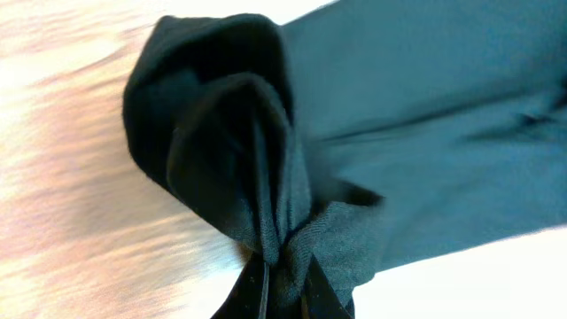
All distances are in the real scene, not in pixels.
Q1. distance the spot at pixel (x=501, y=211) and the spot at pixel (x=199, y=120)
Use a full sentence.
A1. The distance from the spot at pixel (x=501, y=211) to the spot at pixel (x=199, y=120) is 25.3 cm.

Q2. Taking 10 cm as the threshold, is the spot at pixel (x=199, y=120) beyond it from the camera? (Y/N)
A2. Y.

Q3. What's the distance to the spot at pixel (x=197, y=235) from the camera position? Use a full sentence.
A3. Relative to the camera, the spot at pixel (x=197, y=235) sits at a depth of 20.9 cm.

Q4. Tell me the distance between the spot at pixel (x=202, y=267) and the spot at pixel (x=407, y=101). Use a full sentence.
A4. The spot at pixel (x=202, y=267) and the spot at pixel (x=407, y=101) sit about 19.5 cm from each other.

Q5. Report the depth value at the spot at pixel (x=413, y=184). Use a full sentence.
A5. The picture puts the spot at pixel (x=413, y=184) at a depth of 22.2 cm.

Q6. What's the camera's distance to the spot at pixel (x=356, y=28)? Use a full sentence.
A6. The camera's distance to the spot at pixel (x=356, y=28) comes out to 19.1 cm.

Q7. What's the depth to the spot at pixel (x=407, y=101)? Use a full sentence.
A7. Along the camera's viewing axis, the spot at pixel (x=407, y=101) is 20.8 cm out.

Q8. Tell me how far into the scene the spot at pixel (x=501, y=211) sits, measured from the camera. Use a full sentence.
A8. The depth at the spot at pixel (x=501, y=211) is 24.1 cm.

